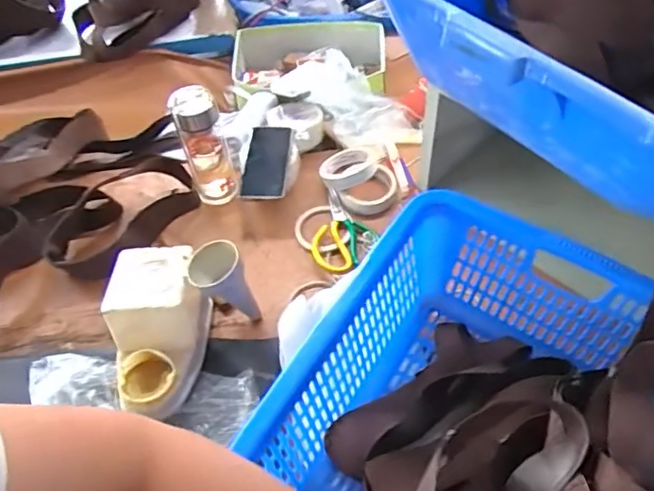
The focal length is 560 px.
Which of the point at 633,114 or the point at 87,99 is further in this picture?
the point at 87,99

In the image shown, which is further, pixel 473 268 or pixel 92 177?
pixel 92 177

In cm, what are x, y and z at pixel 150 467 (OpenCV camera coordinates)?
(-11.8, 14.8, 37.2)

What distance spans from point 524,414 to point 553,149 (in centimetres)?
29.1

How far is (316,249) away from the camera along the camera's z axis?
2.846 feet

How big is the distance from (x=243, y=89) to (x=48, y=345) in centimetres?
54.1

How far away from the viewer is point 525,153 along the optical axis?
0.907 m

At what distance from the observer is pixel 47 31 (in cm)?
103.8

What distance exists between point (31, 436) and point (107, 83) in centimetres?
88.4

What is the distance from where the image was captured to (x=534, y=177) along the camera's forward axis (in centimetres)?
92.0

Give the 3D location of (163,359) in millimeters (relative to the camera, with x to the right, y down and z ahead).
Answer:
(-203, 141, 693)

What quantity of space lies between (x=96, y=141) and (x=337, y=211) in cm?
45.8

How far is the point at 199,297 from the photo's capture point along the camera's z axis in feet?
2.657

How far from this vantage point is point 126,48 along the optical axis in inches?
41.50

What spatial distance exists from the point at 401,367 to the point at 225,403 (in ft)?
0.751

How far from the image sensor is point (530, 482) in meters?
0.547

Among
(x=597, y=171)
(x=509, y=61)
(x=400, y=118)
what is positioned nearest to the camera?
(x=509, y=61)

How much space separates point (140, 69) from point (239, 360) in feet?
2.086

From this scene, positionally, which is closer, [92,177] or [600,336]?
[600,336]

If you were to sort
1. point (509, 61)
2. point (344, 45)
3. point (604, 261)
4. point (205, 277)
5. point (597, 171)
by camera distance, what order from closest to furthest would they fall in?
point (509, 61)
point (597, 171)
point (604, 261)
point (205, 277)
point (344, 45)

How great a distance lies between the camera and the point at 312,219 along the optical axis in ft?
2.977

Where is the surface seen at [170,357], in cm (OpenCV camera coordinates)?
(-19.7, 14.1, 70.2)

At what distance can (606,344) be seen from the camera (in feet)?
2.254
